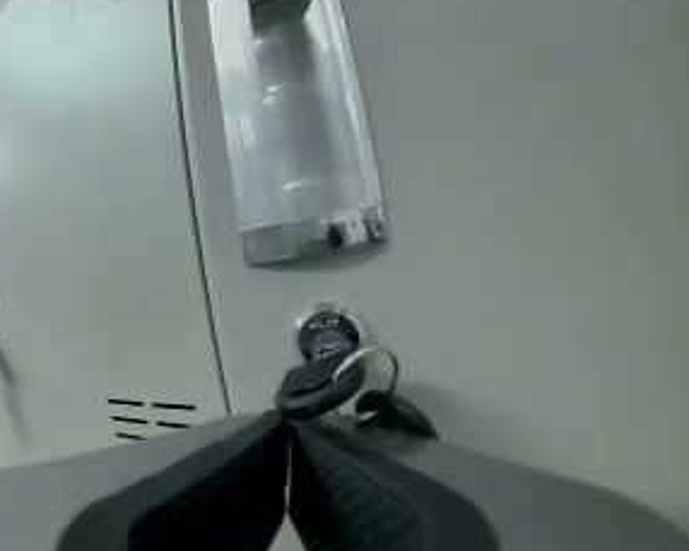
How far from the camera would you say pixel <536, 203> is? [cm] Use a full sentence.
Looking through the camera, pixel <536, 203> is about 12.2 cm away.
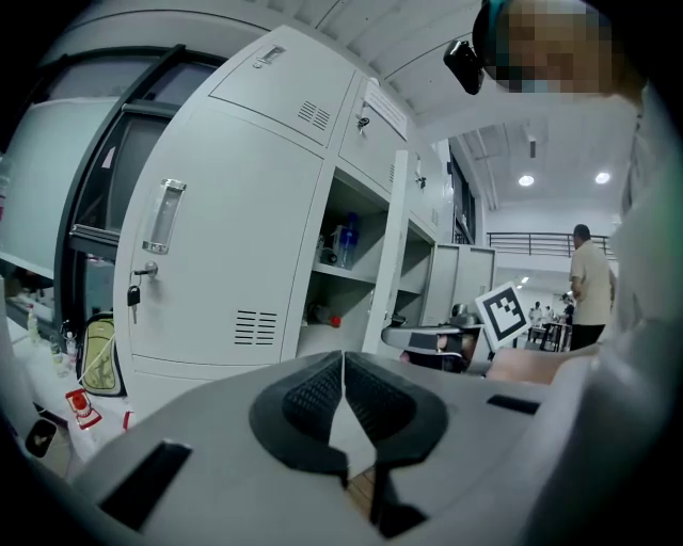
How far from the camera would you say pixel <299, 244> is? [cm] Use a full sentence.
Looking through the camera, pixel <299, 244> is about 28.3 cm away.
